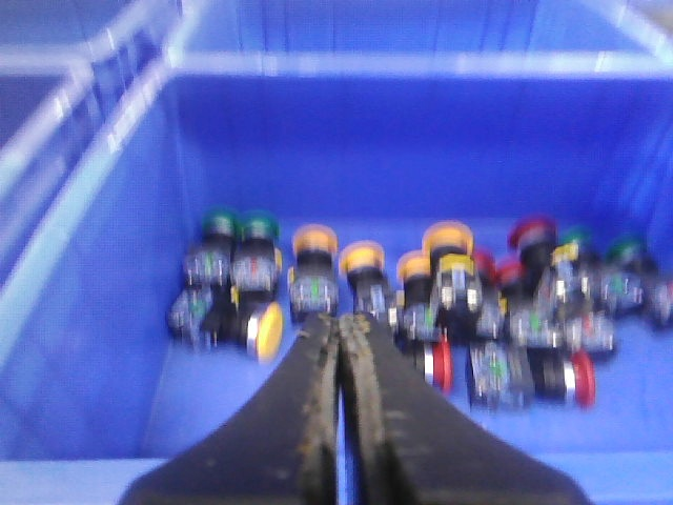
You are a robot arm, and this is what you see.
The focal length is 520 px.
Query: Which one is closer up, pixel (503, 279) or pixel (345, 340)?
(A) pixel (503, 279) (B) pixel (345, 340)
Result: B
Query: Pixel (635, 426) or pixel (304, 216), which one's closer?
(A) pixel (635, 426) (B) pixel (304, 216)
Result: A
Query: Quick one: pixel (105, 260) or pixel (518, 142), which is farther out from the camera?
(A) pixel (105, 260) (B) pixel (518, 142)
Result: B
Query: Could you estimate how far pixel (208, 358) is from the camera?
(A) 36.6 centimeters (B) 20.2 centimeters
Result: A
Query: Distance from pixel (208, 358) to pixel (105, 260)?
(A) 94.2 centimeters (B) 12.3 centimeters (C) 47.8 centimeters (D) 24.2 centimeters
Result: B
